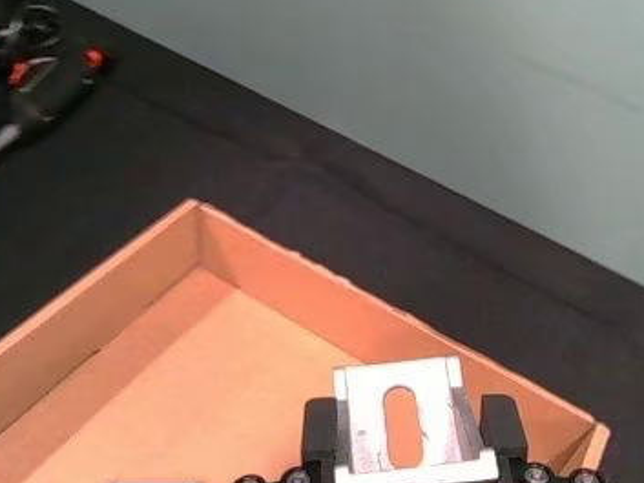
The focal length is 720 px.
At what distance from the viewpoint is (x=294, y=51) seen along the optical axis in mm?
797

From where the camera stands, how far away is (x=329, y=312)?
317mm

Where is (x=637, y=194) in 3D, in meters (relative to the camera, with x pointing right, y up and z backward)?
(0.290, 0.044, -0.644)

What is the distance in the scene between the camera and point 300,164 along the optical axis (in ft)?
1.362

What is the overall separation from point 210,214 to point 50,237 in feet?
0.291

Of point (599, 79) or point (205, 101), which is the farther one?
point (599, 79)

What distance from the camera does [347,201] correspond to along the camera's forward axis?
399 mm

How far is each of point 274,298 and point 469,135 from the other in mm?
443

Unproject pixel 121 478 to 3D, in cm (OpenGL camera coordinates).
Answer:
(-7.3, -8.7, -27.5)

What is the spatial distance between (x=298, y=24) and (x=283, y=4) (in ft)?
0.088

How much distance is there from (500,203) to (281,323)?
468 millimetres

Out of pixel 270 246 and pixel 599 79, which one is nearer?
pixel 270 246

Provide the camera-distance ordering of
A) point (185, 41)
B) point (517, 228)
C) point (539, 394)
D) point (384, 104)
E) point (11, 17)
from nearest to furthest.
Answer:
1. point (539, 394)
2. point (517, 228)
3. point (11, 17)
4. point (384, 104)
5. point (185, 41)

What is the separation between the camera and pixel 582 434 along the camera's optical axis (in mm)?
276

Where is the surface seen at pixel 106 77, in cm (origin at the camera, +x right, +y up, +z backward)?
(-13.6, 10.5, -45.6)

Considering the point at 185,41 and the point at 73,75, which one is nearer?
the point at 73,75

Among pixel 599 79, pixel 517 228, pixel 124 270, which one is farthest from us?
pixel 599 79

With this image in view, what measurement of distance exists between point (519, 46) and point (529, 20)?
27 millimetres

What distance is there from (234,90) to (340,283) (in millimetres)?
206

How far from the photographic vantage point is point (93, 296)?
0.294 metres

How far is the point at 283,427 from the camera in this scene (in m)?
0.297

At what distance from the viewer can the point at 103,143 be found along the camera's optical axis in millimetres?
412

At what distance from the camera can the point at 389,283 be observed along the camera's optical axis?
14.18 inches
